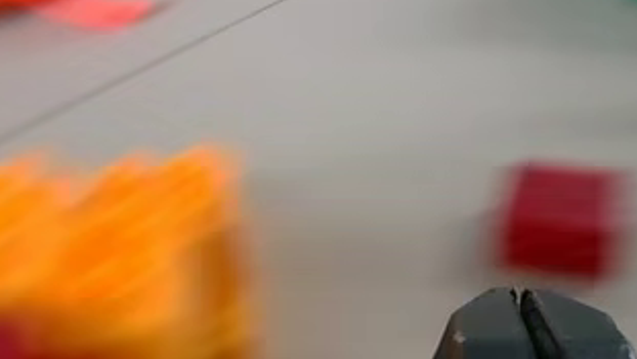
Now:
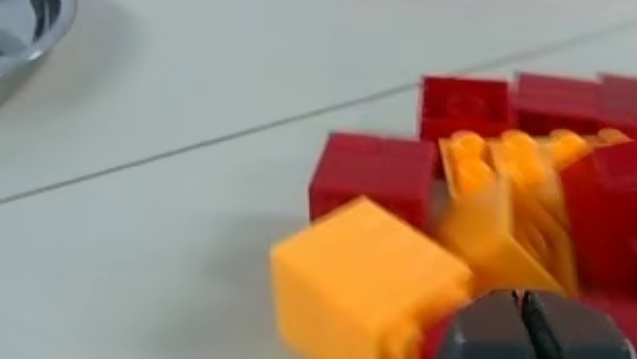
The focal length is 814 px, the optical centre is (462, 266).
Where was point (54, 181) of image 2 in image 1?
out of view
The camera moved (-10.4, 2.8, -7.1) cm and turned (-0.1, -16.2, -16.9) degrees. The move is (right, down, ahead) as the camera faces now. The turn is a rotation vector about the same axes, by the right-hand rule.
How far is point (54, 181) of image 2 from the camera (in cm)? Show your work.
Match in image 1: out of view, so can't triangulate
Depth by eye ≈ 25.0 cm
